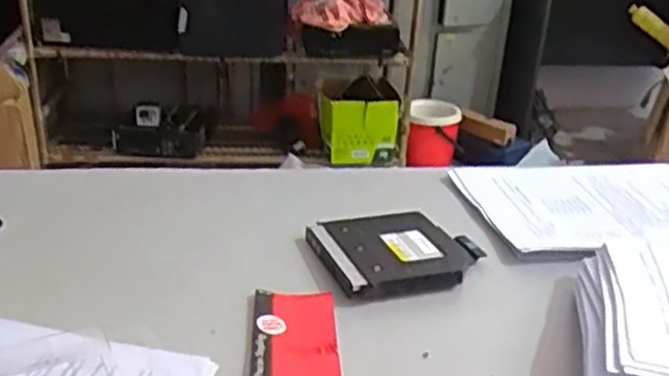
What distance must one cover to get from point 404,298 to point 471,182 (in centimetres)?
26.7

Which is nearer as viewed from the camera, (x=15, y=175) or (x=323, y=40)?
(x=15, y=175)

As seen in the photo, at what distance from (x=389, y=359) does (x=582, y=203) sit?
39.4cm

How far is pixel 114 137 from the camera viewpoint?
2826 mm

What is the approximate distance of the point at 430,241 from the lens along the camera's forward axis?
72.1cm

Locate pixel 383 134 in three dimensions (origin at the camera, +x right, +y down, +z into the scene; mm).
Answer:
(173, -190, 2634)

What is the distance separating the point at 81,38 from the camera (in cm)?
275.2

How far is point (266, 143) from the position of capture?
283.6 cm

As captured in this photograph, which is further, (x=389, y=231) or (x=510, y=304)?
(x=389, y=231)

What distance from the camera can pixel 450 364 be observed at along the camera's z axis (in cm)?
57.3

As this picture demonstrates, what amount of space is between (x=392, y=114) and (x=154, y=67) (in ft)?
3.195

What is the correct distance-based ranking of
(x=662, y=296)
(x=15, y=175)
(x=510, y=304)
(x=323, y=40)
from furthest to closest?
(x=323, y=40), (x=15, y=175), (x=510, y=304), (x=662, y=296)

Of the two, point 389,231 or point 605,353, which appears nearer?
point 605,353

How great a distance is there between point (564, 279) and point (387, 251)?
170mm

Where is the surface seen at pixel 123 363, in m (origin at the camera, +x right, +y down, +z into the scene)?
(-0.166, 0.138, 0.558)

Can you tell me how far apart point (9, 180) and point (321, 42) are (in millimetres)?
1793

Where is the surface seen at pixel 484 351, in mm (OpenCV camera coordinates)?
(122, 133, 590)

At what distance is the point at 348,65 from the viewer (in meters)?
2.655

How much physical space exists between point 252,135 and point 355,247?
2.216m

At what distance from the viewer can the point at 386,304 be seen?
64.1 cm

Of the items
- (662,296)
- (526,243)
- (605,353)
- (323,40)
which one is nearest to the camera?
(605,353)

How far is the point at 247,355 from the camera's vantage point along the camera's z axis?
568 millimetres

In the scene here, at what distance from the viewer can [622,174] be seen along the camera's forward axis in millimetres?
949
